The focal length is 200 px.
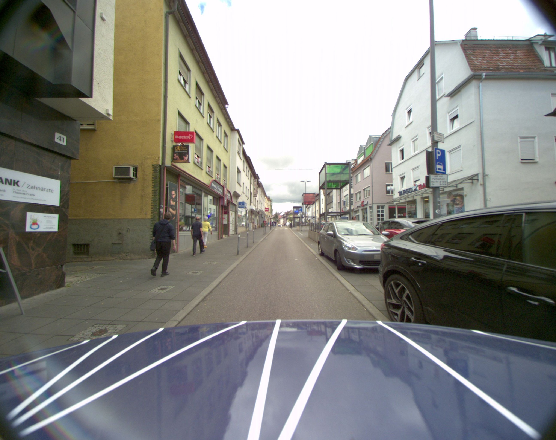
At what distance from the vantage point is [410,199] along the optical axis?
740 inches

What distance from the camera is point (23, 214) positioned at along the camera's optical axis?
3563 millimetres

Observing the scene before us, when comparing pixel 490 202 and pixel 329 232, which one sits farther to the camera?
pixel 490 202

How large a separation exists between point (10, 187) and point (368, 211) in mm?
30436

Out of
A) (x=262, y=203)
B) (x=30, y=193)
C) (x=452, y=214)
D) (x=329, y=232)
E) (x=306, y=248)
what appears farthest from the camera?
(x=262, y=203)

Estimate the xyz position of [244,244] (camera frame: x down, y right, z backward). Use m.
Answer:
(1.52, -2.31, -13.16)

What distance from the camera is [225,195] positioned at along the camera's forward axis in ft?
48.8

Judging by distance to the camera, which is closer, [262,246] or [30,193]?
[30,193]

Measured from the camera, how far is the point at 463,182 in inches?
495

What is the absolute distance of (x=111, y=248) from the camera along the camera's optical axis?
718 centimetres

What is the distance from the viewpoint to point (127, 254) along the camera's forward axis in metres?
7.18

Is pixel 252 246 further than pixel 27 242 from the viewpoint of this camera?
Yes

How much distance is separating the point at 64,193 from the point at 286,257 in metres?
7.13

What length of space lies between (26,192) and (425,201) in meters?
22.3

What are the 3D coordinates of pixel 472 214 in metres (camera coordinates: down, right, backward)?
(-0.51, 12.50, -12.61)

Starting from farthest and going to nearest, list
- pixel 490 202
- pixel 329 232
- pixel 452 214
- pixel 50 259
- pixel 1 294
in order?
pixel 452 214 → pixel 490 202 → pixel 329 232 → pixel 50 259 → pixel 1 294

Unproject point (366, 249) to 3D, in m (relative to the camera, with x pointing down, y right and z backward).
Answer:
(0.73, 2.36, -5.30)

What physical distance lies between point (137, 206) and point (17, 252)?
4.02m

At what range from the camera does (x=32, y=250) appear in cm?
365

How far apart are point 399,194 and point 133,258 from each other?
22.9 metres

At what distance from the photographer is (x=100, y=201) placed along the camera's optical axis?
7.28 meters

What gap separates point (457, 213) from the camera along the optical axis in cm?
1387

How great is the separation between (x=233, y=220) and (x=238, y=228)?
1267 millimetres
